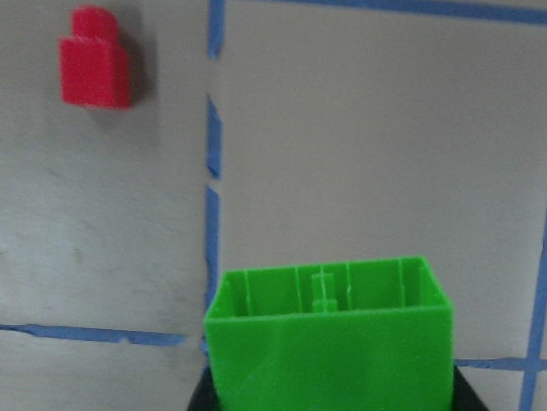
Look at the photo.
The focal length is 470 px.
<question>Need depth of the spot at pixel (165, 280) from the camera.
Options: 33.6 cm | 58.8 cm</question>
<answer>33.6 cm</answer>
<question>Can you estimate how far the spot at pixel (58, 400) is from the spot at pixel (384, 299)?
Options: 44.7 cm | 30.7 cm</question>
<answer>30.7 cm</answer>
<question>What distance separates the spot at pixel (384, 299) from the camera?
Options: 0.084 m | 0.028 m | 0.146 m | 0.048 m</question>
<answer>0.146 m</answer>
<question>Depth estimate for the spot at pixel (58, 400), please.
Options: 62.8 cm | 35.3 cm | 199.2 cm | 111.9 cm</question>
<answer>35.3 cm</answer>
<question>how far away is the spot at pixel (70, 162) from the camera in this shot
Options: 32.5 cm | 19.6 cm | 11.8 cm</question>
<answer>32.5 cm</answer>
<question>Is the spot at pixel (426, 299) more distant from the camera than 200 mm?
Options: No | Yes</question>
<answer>No</answer>
